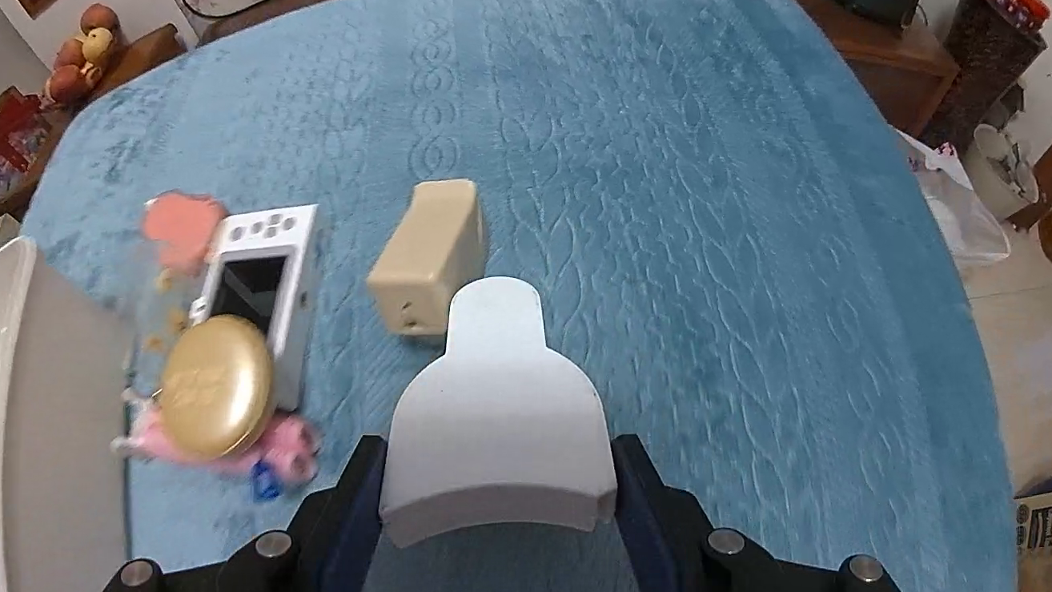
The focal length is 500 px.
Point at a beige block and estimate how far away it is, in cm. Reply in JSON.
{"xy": [430, 253], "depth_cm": 15.1}
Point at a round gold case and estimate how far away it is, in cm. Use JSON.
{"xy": [218, 385], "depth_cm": 14.8}
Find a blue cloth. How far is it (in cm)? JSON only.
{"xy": [654, 153], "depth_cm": 20.8}
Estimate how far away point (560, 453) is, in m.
0.101
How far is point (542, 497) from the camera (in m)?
0.098
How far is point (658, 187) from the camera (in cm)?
20.0
